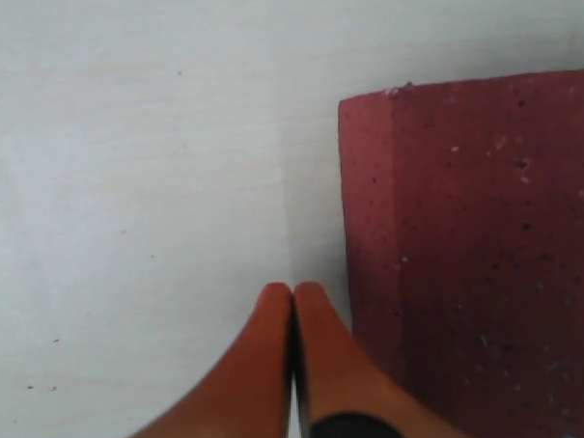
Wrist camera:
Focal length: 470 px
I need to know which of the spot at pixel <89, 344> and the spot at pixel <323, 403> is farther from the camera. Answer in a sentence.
In terms of distance to the camera, between the spot at pixel <89, 344> and the spot at pixel <323, 403> the larger belongs to the spot at pixel <89, 344>.
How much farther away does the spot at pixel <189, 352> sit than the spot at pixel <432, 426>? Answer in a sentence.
From the viewpoint, the spot at pixel <189, 352> is farther than the spot at pixel <432, 426> by approximately 10.3 cm.
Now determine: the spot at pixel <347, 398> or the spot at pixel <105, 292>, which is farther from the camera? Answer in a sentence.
For the spot at pixel <347, 398> versus the spot at pixel <105, 292>, the deeper object is the spot at pixel <105, 292>.
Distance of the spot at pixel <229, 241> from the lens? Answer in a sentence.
In this image, the depth of the spot at pixel <229, 241> is roughly 16.1 cm.
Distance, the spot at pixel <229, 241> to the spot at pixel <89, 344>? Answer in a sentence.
A straight line from the spot at pixel <229, 241> to the spot at pixel <89, 344> would be 5.7 cm long.
